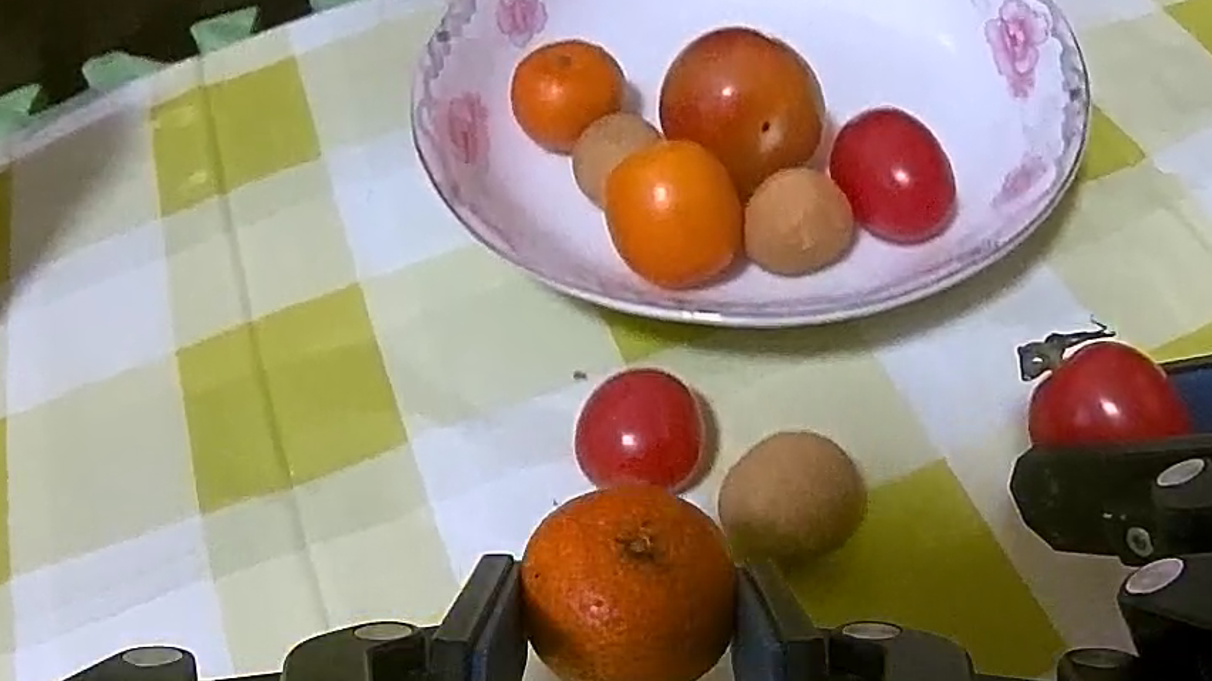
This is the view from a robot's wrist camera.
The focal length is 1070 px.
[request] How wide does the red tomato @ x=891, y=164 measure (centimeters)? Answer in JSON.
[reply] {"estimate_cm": 2.7}
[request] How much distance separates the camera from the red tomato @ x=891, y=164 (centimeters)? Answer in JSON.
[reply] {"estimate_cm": 25.4}
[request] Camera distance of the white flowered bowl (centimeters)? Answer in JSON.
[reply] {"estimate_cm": 31.7}
